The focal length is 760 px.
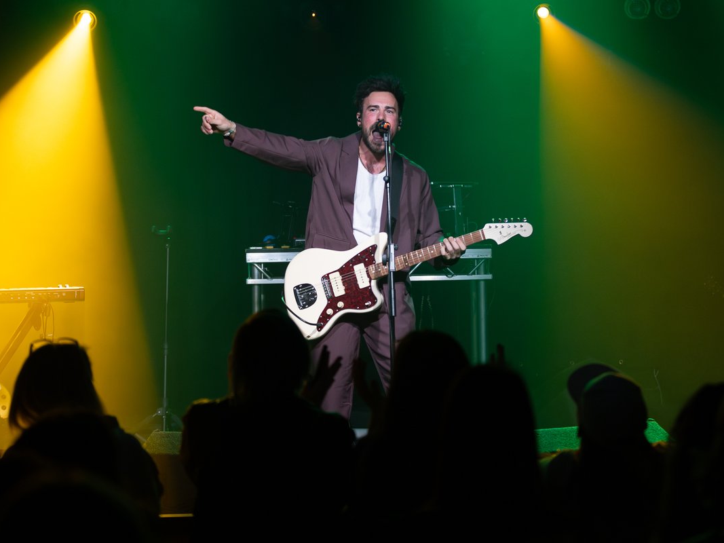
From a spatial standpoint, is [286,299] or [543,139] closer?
[286,299]

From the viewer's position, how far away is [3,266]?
724 cm

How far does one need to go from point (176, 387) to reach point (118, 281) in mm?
1191

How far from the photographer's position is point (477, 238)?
16.3 ft

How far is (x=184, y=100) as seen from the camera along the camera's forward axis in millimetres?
7331

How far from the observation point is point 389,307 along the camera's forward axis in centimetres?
461

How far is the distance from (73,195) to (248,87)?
6.57 ft

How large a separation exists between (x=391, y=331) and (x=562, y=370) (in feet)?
10.6

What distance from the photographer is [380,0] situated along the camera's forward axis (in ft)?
23.4

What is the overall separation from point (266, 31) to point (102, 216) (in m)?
2.41

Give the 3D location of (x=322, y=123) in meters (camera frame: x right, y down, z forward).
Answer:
(-0.38, -1.43, 7.31)

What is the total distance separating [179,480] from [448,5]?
17.0ft

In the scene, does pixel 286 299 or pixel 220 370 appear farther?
pixel 220 370

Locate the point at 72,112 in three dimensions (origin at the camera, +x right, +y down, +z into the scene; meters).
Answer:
(-2.76, -1.52, 7.20)

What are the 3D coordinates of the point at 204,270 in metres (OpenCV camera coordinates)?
(-1.55, -0.01, 7.46)

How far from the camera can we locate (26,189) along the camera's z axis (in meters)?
7.28

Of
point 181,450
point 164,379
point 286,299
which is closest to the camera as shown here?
point 181,450

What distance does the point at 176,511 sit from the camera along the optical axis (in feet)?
12.2

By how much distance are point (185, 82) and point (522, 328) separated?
13.3 ft

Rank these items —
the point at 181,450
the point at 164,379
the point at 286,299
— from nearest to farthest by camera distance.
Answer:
the point at 181,450 → the point at 286,299 → the point at 164,379

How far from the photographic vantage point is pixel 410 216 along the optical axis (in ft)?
16.6

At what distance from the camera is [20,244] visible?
7.29m
